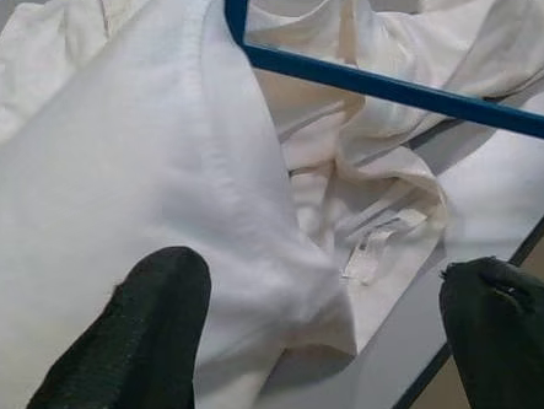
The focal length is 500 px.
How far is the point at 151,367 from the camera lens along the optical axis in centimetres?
6.5

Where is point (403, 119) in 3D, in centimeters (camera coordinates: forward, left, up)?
(24.9, -6.6, 4.2)

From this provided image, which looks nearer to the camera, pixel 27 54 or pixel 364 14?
pixel 364 14

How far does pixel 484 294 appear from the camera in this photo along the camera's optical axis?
80 millimetres

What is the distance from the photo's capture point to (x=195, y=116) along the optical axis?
0.145 metres

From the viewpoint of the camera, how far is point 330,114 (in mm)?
243

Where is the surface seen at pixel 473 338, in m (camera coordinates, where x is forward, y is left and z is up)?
(0.085, -0.036, -0.024)

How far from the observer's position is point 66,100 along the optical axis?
0.167 metres

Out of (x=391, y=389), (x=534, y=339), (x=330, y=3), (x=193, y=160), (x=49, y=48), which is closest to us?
(x=534, y=339)

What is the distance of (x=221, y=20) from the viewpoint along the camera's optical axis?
0.578 ft

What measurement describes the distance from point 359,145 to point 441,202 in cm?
4.8

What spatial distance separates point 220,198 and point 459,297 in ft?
0.239

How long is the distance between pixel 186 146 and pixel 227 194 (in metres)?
0.018

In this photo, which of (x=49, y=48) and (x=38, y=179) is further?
(x=49, y=48)

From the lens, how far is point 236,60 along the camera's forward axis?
168mm

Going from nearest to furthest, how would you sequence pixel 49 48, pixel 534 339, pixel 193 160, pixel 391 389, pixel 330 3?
pixel 534 339 < pixel 193 160 < pixel 391 389 < pixel 330 3 < pixel 49 48

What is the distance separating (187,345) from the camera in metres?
0.082

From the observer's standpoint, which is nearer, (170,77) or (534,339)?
(534,339)

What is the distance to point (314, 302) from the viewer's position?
15.6 centimetres

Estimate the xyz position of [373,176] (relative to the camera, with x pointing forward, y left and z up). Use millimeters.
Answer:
(239, -49, 13)

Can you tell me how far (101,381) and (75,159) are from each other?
0.103m

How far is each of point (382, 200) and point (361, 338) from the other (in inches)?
2.70

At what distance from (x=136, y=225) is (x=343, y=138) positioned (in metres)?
0.134
